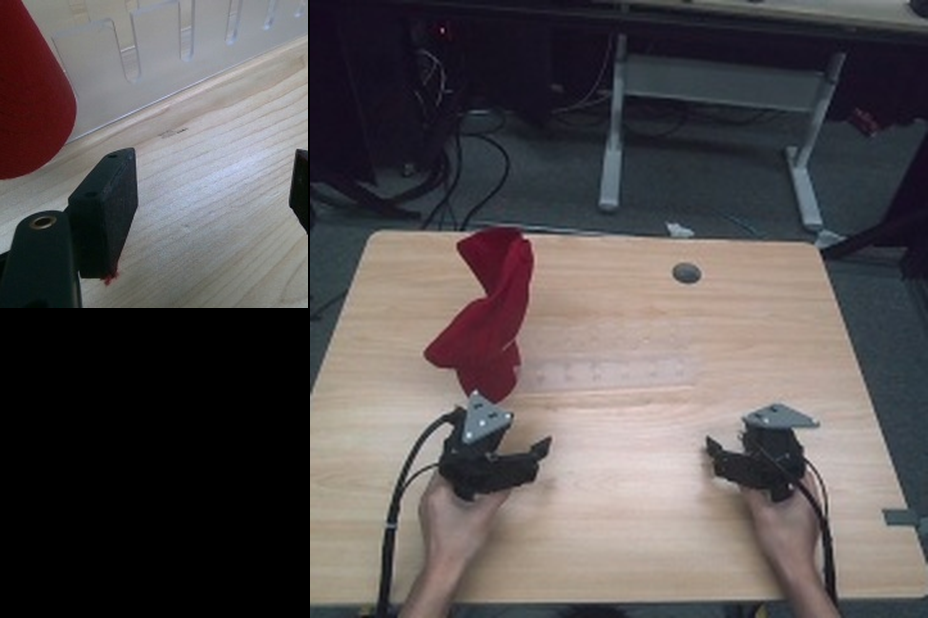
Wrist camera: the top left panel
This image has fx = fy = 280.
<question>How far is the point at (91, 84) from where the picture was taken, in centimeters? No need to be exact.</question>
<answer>The depth is 21 centimeters.</answer>
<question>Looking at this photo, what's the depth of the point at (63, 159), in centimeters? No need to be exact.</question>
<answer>Estimated at 23 centimeters.</answer>
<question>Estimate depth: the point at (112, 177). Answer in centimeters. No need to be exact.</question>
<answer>Close to 9 centimeters.</answer>
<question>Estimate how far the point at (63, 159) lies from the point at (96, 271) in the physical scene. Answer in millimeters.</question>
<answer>Roughly 161 millimeters in a straight line.</answer>
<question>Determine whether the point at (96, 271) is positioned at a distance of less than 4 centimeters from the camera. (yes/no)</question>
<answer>No</answer>
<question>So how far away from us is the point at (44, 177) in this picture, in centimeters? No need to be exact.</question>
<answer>It's roughly 22 centimeters from the lens.</answer>
